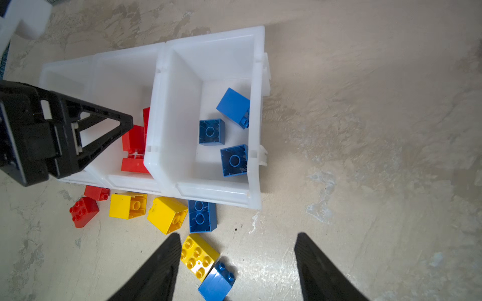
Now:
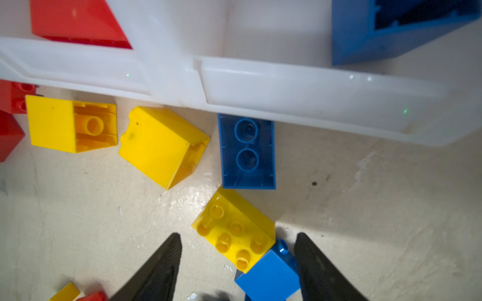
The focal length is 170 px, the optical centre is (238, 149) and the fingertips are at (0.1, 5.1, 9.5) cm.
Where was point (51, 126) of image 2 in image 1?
[119, 207]
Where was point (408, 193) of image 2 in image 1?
[276, 231]
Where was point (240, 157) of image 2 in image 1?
[197, 217]
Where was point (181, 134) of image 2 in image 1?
[172, 208]
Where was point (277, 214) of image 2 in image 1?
[221, 248]
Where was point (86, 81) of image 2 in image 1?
[138, 188]
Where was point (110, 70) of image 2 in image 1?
[147, 185]
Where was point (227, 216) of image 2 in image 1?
[192, 248]
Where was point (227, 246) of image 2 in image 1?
[192, 265]
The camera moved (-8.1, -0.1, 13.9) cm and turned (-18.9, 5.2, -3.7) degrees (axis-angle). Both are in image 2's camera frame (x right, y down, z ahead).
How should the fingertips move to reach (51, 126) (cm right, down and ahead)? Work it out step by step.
Match in image 1: (119, 207)
Lens distortion: small
Without the rotation = (119, 207) rotated by (18.9, -5.2, 3.7) degrees = (99, 142)
Shift in x = 99 - 51 = 48 px
Pixels from centre = 99 - 238 = -139 px
Depth = (focal length * move right - pixels from centre * move ahead) / shift = (170 * (-8.1) - (-139) * 13.9) / 48 = (-1377 - (-1932.1)) / 48 = 555.1 / 48 = 11.6 cm
Right of the camera = (x - centre x) * depth / focal length = (51 - 238) * 11.6 / 170 = -12.8 cm
Down from the camera = (y - centre y) * depth / focal length = (126 - 149) * 11.6 / 170 = -1.6 cm
Offset = (right, down, depth) - fingertips = (-12.8, -1.6, 11.6) - (0.1, 5.1, 9.5) = (-12.9, -6.7, 2.1) cm
Between the fingers? no
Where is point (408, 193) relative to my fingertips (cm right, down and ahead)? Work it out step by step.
Match in image 1: (276, 231)
Lens distortion: small
Without the rotation = (276, 231) rotated by (18.9, -5.2, 3.7) degrees = (254, 170)
Shift in x = 254 - 408 = -154 px
Pixels from centre = 254 - 238 = 16 px
Depth = (focal length * move right - pixels from centre * move ahead) / shift = (170 * (-8.1) - 16 * 13.9) / (-154) = (-1377 - 222.4) / (-154) = -1599.4 / (-154) = 10.4 cm
Right of the camera: about 10.5 cm
Down from the camera: about 2.5 cm
Offset = (right, down, depth) - fingertips = (10.5, 2.5, 10.4) - (0.1, 5.1, 9.5) = (10.4, -2.6, 0.9) cm
Between the fingers? no
